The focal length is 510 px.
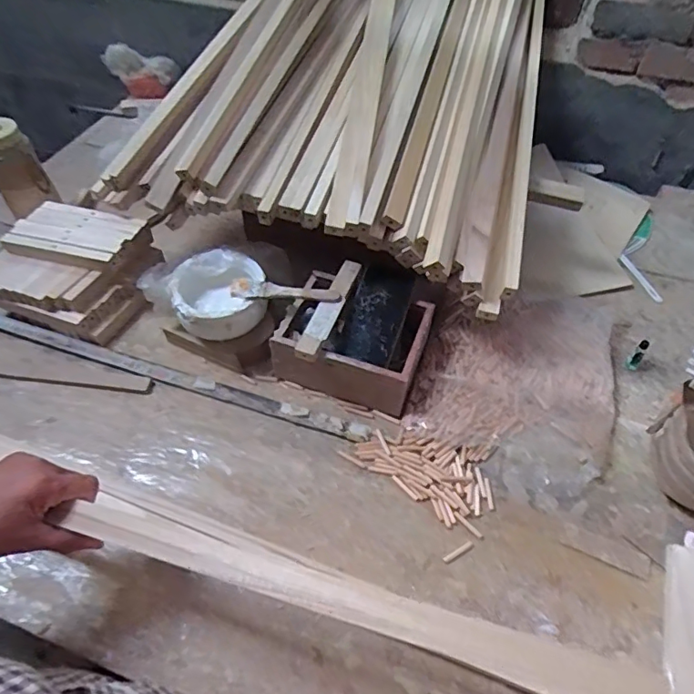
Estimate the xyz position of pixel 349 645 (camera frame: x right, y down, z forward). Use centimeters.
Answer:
(0.2, 30.3, 51.9)

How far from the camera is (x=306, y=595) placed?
369 mm

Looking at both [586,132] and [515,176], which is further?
[586,132]

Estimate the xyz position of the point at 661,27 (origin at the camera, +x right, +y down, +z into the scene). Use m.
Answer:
(0.530, -0.538, 0.860)

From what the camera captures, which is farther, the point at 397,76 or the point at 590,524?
the point at 397,76

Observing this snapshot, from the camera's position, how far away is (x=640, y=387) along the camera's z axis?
0.742m

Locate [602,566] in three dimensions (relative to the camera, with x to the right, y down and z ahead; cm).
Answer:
(28.7, 24.7, 57.3)

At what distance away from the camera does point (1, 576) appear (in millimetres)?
560

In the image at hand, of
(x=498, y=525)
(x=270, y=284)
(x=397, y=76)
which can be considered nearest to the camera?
(x=498, y=525)

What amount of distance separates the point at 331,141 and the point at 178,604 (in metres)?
0.621

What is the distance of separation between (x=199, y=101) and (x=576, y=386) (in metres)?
0.664

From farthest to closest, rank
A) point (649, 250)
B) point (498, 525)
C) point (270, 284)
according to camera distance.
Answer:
point (649, 250), point (270, 284), point (498, 525)

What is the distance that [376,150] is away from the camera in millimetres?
709

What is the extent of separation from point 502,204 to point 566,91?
44.6 centimetres

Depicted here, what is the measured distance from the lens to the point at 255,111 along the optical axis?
720 millimetres

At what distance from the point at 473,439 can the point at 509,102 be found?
52.9 centimetres

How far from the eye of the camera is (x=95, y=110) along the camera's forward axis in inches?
47.08

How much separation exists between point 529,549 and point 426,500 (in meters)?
0.126

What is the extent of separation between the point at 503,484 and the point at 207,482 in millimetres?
365

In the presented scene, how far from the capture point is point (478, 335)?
74.4 cm

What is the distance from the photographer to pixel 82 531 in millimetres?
443

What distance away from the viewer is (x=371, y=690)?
19.82 inches
